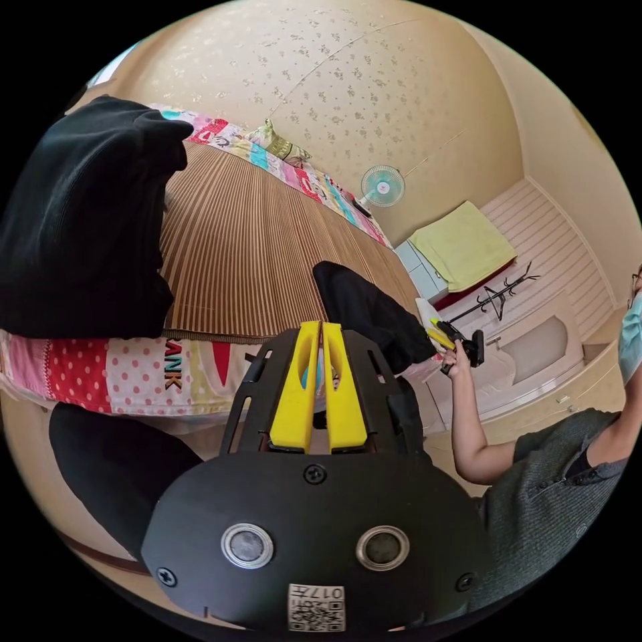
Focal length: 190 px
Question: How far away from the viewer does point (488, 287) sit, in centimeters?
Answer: 202.3 centimeters

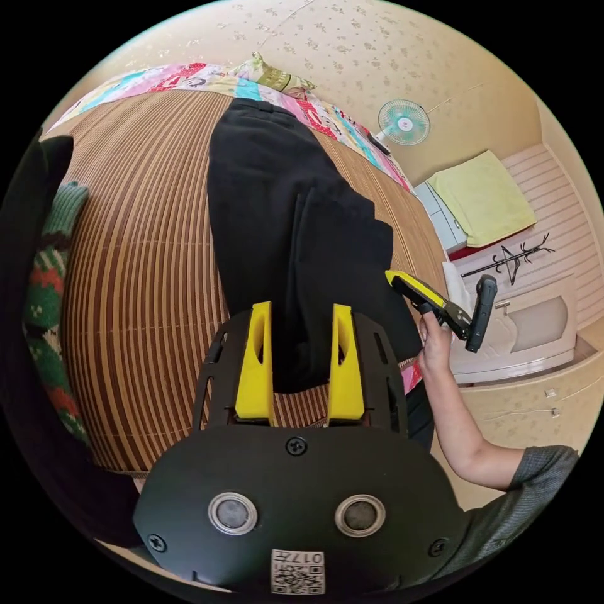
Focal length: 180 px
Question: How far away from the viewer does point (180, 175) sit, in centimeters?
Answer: 20.3 centimeters

